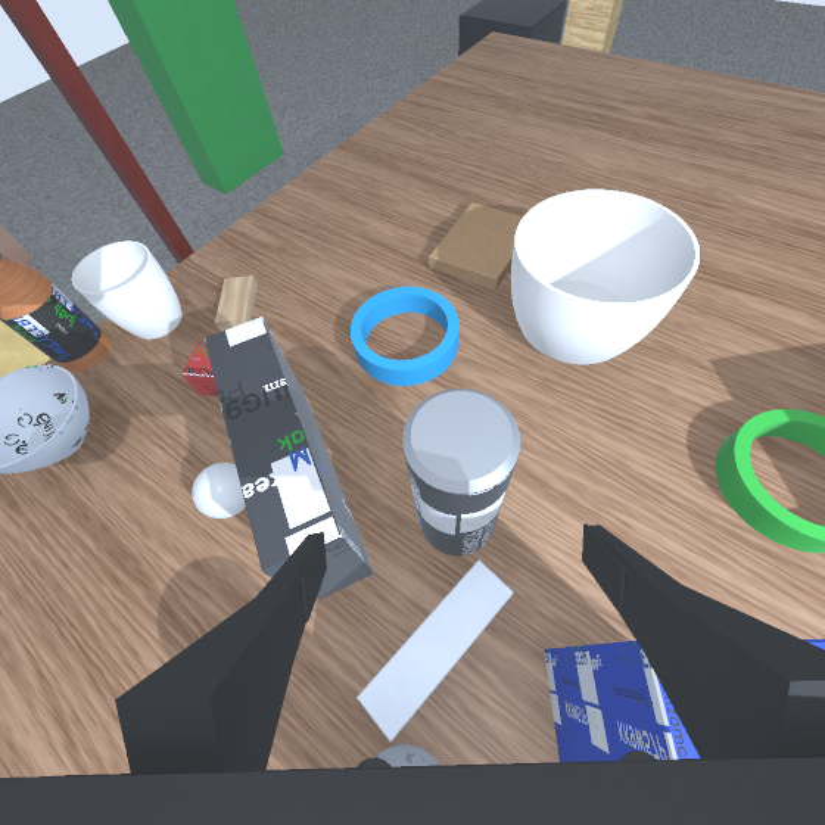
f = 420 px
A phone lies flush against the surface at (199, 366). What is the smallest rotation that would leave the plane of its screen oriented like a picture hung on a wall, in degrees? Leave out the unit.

90

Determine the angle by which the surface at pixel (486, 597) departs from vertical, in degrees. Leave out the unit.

90

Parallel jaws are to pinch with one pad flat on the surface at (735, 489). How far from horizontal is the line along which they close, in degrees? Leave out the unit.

0

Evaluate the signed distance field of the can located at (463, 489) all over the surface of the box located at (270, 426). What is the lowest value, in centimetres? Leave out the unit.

4

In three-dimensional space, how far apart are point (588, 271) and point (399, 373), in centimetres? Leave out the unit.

21

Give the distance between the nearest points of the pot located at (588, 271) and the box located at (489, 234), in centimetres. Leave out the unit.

2

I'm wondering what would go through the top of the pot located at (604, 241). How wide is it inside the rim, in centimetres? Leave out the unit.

12

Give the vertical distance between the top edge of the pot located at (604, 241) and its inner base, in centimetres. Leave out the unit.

8

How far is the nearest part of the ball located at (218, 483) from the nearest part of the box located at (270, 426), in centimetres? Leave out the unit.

2

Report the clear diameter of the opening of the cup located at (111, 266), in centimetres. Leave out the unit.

6

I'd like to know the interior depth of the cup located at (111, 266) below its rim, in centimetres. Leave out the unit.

6

